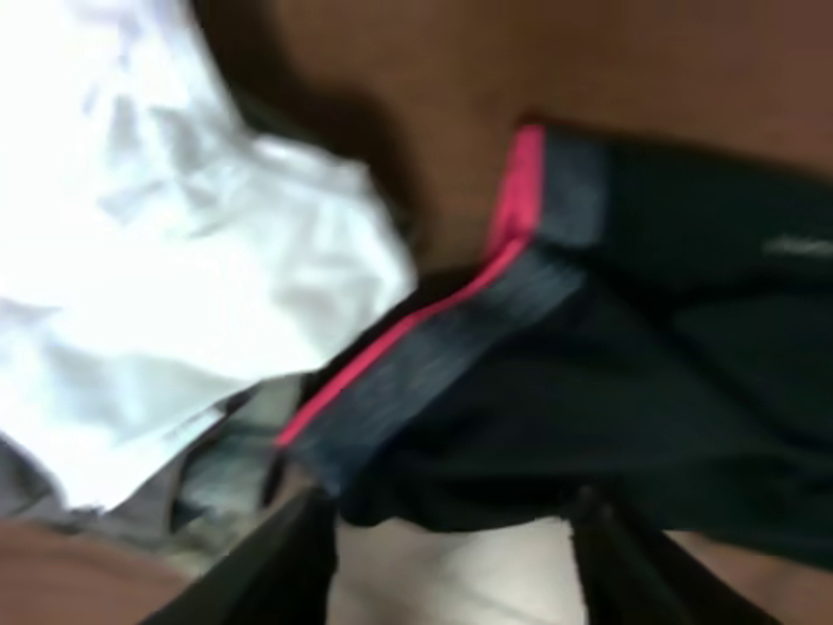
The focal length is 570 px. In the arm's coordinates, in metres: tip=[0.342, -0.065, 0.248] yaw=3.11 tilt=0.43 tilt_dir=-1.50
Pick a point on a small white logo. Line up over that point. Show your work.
Small white logo: pixel (785, 245)
Where the gripper would land: (471, 361)
Gap right in the picture ≈ 0.187 m
Gap up in the picture ≈ 0.069 m
Picture right, in the arm's axes = (cos(yaw), sin(yaw)) = (cos(3.11), sin(3.11)) = (-1.000, 0.032)
Picture up, in the arm's axes = (-sin(yaw), cos(yaw)) = (-0.032, -1.000)
Move = gap right · picture right + gap up · picture up = 0.187 · (-1.000, 0.032) + 0.069 · (-0.032, -1.000) = (-0.189, -0.063) m
Target = tip + move = (0.342, -0.065) + (-0.189, -0.063) = (0.153, -0.128) m
Distance to move = √((-0.189)² + (-0.063)²) = 0.199 m
Lined up already (within 0.02 m)? 0.199 ≥ 0.02, so no
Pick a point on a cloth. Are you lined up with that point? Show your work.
Cloth: pixel (715, 346)
Where the gripper would land: (471, 361)
Gap right in the picture ≈ 0.147 m
Gap up in the picture ≈ 0.008 m
Picture right, in the arm's axes = (cos(yaw), sin(yaw)) = (cos(3.11), sin(3.11)) = (-1.000, 0.032)
Picture up, in the arm's axes = (-sin(yaw), cos(yaw)) = (-0.032, -1.000)
Move = gap right · picture right + gap up · picture up = 0.147 · (-1.000, 0.032) + 0.008 · (-0.032, -1.000) = (-0.147, -0.003) m
Target = tip + move = (0.342, -0.065) + (-0.147, -0.003) = (0.195, -0.068) m
Distance to move = √((-0.147)² + (-0.003)²) = 0.147 m
Lined up (within 0.02 m)? 0.147 ≥ 0.02, so no
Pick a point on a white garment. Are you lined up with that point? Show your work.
White garment: pixel (151, 257)
Where the gripper would land: (471, 361)
Gap right in the picture ≈ -0.142 m
Gap up in the picture ≈ 0.052 m
Picture right, in the arm's axes = (cos(yaw), sin(yaw)) = (cos(3.11), sin(3.11)) = (-1.000, 0.032)
Picture up, in the arm's axes = (-sin(yaw), cos(yaw)) = (-0.032, -1.000)
Move = gap right · picture right + gap up · picture up = -0.142 · (-1.000, 0.032) + 0.052 · (-0.032, -1.000) = (0.140, -0.057) m
Target = tip + move = (0.342, -0.065) + (0.140, -0.057) = (0.482, -0.122) m
Distance to move = √(0.140² + (-0.057)²) = 0.151 m
Lined up (within 0.02 m)? 0.151 ≥ 0.02, so no
